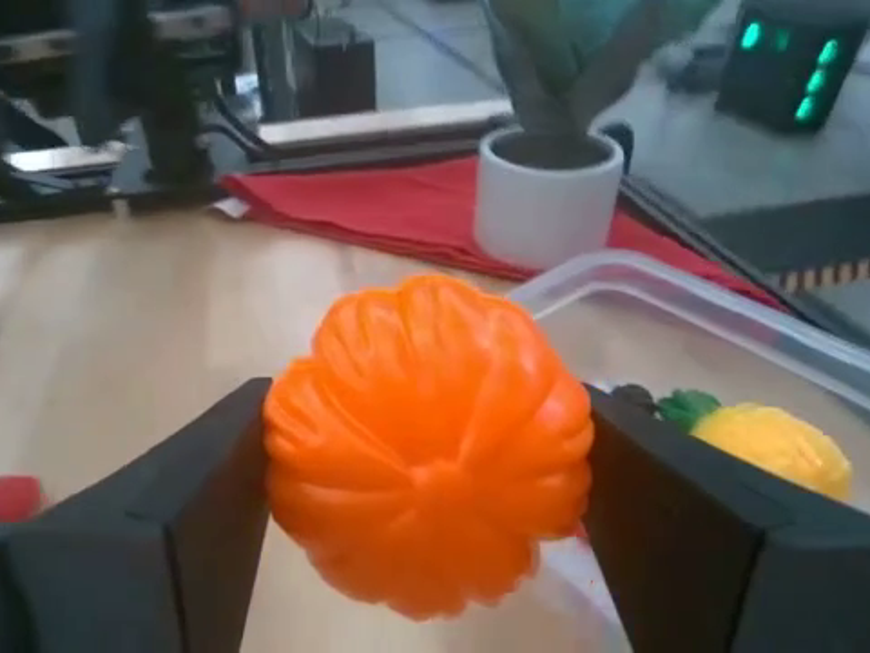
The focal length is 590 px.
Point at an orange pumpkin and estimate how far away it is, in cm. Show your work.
Position in the image: (426, 436)
Endpoints: (322, 317), (529, 577)
Size in the image = √((529 - 322)² + (577 - 317)²) = 332 px
Physical size ≈ 4.7 cm
Depth = focal length × physical size / size in the image = 590 × 4.7 / 332 = 8.4 cm
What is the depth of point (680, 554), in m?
0.07
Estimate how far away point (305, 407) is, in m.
0.08
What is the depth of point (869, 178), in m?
2.30
